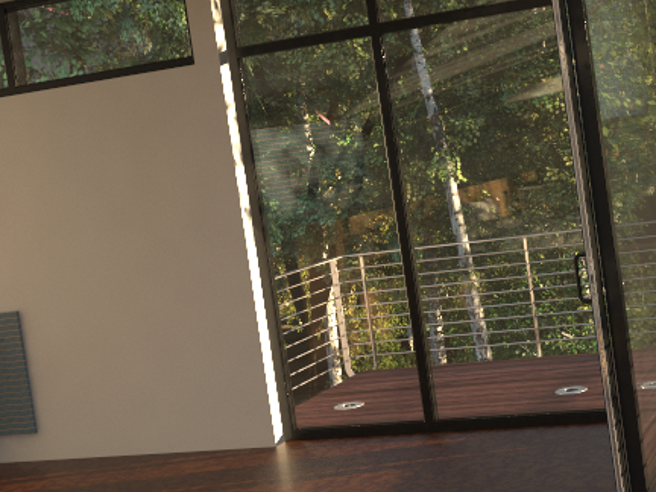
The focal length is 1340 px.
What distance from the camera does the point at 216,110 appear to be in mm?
6814

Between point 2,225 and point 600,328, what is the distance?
4.07 m

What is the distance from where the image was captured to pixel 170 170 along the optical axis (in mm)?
6959

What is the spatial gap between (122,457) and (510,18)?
3083 mm

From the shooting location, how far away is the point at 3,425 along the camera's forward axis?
7539mm

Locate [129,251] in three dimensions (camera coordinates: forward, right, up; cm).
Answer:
(711, -103, -3)

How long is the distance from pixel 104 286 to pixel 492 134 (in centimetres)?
226

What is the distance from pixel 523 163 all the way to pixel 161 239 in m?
1.95

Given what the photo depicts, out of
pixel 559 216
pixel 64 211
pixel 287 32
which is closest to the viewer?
pixel 559 216

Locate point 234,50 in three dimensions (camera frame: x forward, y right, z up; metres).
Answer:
(6.85, -0.47, 0.99)

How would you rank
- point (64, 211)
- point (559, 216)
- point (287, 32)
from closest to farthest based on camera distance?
point (559, 216), point (287, 32), point (64, 211)

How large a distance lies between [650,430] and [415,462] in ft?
5.54

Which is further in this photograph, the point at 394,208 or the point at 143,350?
the point at 143,350

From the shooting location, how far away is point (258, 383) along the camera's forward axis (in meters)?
6.90

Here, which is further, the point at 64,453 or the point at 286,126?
the point at 64,453

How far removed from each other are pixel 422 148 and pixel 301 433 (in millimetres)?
1620

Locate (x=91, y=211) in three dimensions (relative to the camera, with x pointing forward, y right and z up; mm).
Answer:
(7177, -1235, 182)

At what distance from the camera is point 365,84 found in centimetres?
659

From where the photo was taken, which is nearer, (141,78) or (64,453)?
(141,78)

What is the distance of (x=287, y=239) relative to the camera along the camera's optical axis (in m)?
6.86

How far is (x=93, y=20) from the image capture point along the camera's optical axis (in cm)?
714

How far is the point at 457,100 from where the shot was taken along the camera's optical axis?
21.0 ft

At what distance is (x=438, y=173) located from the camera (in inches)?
256
